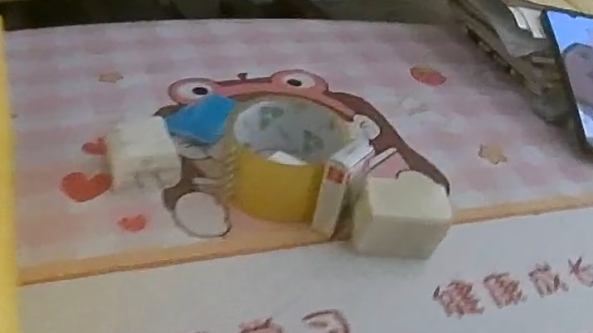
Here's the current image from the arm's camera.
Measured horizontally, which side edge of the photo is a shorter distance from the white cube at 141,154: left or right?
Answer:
left
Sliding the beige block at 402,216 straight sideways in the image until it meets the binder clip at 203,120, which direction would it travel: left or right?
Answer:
left
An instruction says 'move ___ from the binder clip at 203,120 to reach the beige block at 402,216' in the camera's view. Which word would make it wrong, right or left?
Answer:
left
